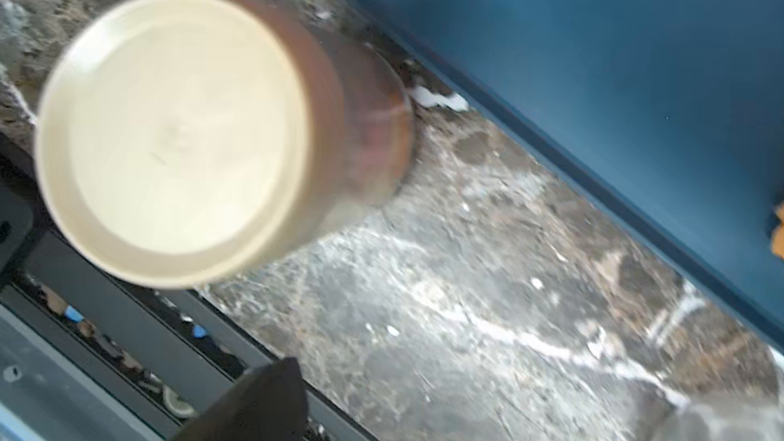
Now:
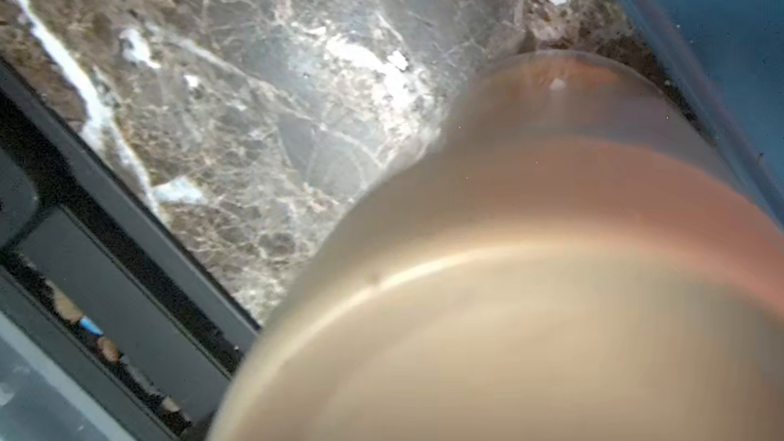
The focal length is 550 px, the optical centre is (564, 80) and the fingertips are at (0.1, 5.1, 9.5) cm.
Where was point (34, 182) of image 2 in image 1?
[31, 207]
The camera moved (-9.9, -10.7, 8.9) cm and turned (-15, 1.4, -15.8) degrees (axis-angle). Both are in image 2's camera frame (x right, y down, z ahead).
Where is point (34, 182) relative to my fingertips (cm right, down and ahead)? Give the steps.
Match in image 1: (31, 207)
Lens distortion: small
Corrected for the turn = (31, 207) rotated by (15, -1.4, 15.8) degrees = (4, -92)
Parallax in y = -92 - 182 = -274 px
Pixels from centre = -92 - 80 = -172 px
Depth = (focal length * move down - pixels from centre * move ahead) / parallax = (550 * (-10.7) - (-172) * 8.9) / (-274) = (-5885 - (-1530.8)) / (-274) = -4354.2 / (-274) = 15.9 cm
Right of the camera: about -15.4 cm
Down from the camera: about 2.7 cm
From the fingertips = (right, down, depth) - fingertips = (-15.4, 2.7, 15.9) - (0.1, 5.1, 9.5) = (-15.5, -2.4, 6.4) cm
Between the fingers? no
